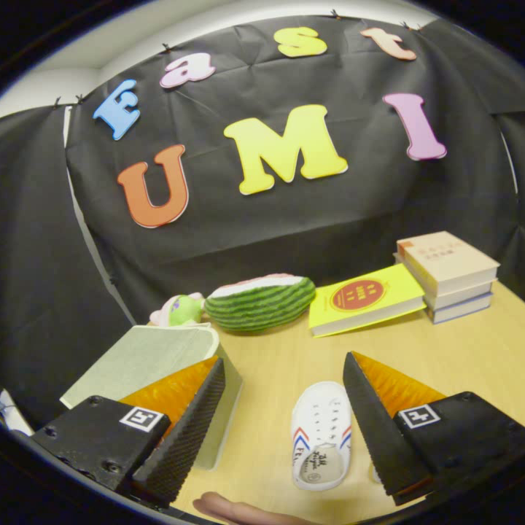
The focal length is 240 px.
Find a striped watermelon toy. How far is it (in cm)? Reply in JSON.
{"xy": [260, 302], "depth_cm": 57.4}
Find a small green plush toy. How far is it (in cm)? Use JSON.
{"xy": [180, 310], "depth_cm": 64.1}
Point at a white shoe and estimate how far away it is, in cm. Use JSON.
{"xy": [321, 435], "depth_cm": 22.6}
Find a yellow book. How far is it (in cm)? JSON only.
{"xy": [366, 298], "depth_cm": 55.3}
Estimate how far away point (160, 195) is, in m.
0.803
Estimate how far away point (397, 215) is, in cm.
75.0
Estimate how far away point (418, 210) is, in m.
0.732
